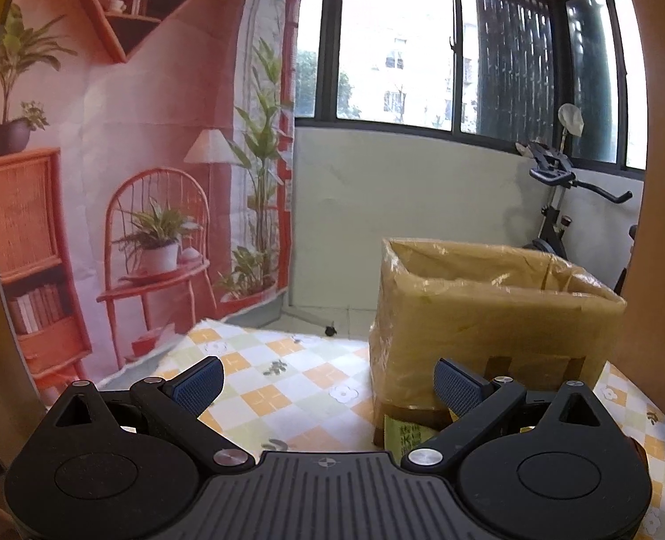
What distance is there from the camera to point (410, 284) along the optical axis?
0.877 feet

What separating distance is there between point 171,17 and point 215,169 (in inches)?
22.40

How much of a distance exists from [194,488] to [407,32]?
80.70 inches

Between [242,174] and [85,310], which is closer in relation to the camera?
[85,310]

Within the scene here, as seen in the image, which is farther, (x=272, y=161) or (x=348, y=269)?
(x=348, y=269)

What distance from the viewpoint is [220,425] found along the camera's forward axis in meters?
0.369

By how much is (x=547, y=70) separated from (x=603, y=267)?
4.183ft

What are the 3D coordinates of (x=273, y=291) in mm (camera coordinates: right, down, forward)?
(-251, 92, 1386)

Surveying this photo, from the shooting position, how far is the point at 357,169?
159.4 cm

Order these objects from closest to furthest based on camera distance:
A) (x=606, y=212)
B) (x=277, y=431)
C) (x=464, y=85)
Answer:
(x=277, y=431), (x=606, y=212), (x=464, y=85)

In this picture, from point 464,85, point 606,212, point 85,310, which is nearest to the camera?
point 85,310

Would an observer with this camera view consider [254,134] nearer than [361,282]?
Yes

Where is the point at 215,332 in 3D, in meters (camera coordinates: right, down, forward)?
(-0.221, 0.116, 0.590)

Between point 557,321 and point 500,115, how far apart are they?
1.768 m

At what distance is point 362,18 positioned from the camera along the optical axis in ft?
4.880

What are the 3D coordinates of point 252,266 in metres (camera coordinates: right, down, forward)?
(-0.307, -0.015, 1.253)

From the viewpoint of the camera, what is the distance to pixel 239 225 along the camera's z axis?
1162 millimetres

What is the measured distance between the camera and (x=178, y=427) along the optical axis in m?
0.067

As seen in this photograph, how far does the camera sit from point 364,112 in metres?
1.654

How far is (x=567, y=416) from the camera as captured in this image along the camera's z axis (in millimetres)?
72

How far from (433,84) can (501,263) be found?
1.544 meters

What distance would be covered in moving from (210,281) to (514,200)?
153.5 centimetres

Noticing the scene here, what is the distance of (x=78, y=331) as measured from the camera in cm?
70.6
